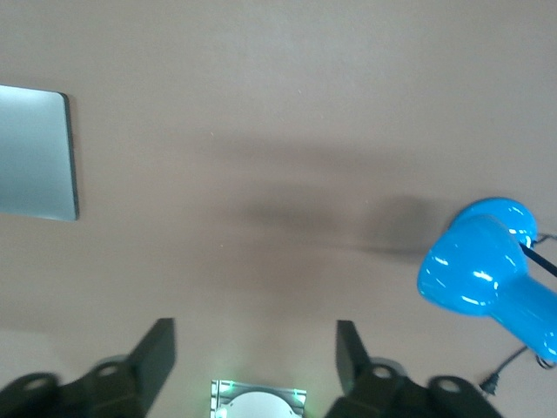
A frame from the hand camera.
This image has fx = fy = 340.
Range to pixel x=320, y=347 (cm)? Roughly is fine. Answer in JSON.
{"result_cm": 65}
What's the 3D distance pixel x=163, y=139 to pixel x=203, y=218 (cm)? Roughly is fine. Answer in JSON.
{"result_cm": 14}
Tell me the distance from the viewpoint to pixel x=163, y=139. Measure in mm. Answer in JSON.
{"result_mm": 533}
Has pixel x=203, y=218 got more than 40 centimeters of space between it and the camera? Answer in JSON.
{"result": true}
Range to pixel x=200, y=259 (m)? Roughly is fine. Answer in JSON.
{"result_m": 0.60}
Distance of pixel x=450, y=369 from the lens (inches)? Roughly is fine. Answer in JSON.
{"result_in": 26}
